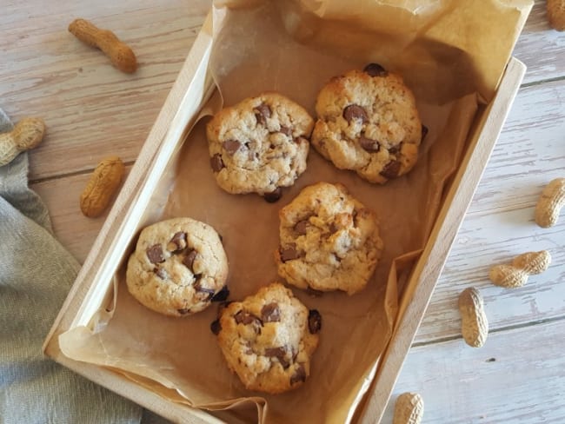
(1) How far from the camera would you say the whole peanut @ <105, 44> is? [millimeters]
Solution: 472
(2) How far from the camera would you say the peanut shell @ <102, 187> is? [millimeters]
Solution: 465
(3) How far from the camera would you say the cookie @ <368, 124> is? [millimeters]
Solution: 463
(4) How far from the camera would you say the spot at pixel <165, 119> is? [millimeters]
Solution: 424
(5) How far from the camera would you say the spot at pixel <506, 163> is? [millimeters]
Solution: 479
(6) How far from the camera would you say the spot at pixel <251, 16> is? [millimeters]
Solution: 461
